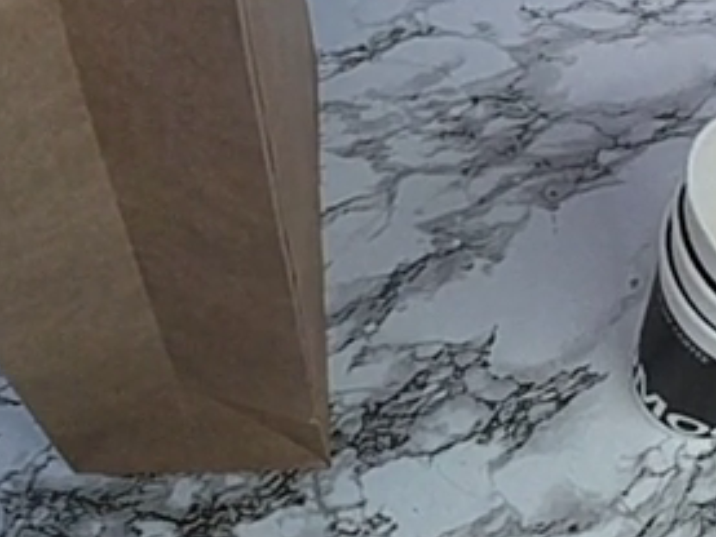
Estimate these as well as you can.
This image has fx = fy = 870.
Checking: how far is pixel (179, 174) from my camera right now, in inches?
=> 9.1 inches
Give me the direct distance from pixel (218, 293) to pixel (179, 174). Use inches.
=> 2.2 inches
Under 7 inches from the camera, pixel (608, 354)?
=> no
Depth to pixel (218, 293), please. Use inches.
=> 10.9 inches
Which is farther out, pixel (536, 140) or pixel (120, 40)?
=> pixel (536, 140)
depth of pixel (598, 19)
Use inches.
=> 21.2 inches
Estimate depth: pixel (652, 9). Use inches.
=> 21.4 inches
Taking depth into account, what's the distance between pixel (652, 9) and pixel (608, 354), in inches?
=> 10.5 inches
